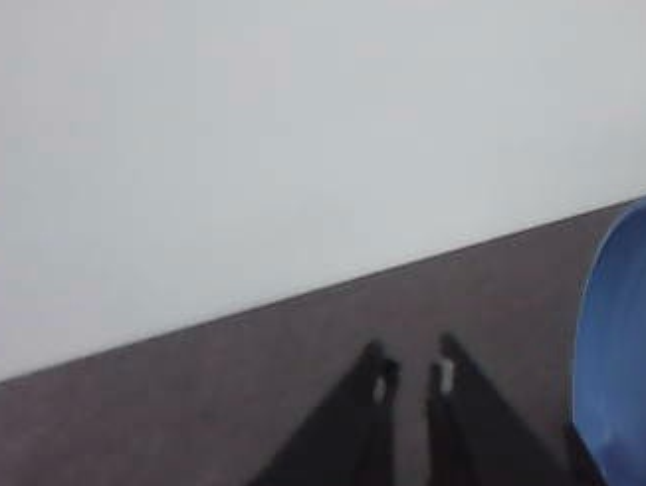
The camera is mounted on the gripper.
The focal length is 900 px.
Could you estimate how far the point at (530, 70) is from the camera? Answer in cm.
Roughly 74.1 centimeters.
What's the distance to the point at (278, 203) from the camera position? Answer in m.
Roughly 0.781 meters.
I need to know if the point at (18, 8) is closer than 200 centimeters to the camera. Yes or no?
Yes.
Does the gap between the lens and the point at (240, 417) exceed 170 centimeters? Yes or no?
No.
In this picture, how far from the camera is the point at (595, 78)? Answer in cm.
Roughly 74.8 centimeters.
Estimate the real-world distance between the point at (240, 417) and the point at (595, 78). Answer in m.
Roughly 0.401 meters.
